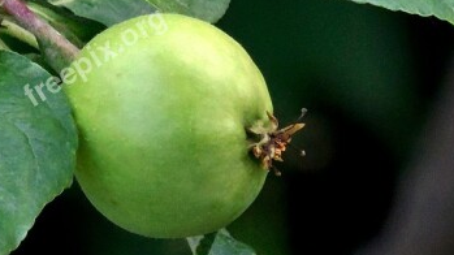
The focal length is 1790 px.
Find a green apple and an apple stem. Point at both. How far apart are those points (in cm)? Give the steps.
Green apple: at (168, 126), depth: about 32.1 cm
Apple stem: at (31, 25), depth: about 34.7 cm
Gap in the image plane: about 3.2 cm
Depth gap = 34.7 - 32.1 = 2.6 cm
Distance = sqrt(gap in the image plane^2 + depth gap^2) = sqrt(3.2^2 + 2.6^2) = 4.1 cm
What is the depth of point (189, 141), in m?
0.32
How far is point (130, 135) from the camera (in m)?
0.32
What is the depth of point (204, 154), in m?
0.33
